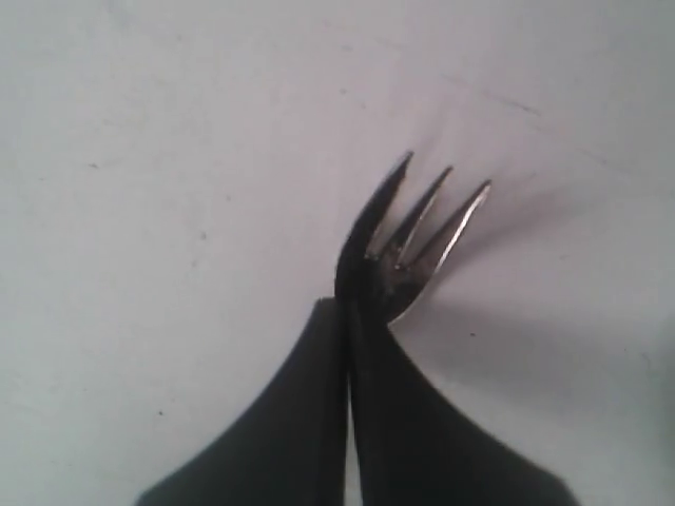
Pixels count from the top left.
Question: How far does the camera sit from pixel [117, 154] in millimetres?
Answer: Approximately 124 mm.

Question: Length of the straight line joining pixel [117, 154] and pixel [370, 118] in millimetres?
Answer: Approximately 61 mm.

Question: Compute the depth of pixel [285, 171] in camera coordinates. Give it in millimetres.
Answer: Approximately 124 mm.

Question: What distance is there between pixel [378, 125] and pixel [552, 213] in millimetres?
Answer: Approximately 45 mm.

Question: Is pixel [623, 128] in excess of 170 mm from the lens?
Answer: No.

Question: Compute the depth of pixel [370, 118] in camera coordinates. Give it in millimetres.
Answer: Approximately 117 mm.

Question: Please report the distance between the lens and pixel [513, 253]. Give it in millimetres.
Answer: Approximately 124 mm.

